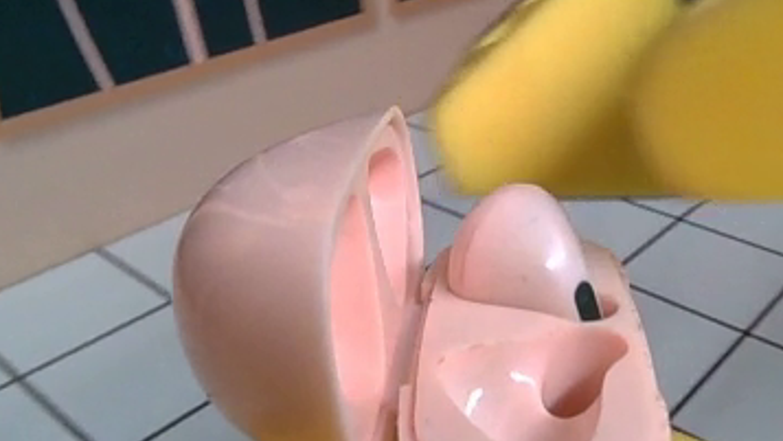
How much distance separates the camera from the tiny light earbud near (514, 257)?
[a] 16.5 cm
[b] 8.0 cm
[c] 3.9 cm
b
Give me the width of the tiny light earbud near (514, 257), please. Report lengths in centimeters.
1.2 cm
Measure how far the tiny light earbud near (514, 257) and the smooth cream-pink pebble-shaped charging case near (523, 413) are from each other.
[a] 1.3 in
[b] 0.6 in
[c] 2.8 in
b
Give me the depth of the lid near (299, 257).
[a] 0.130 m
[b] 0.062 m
b
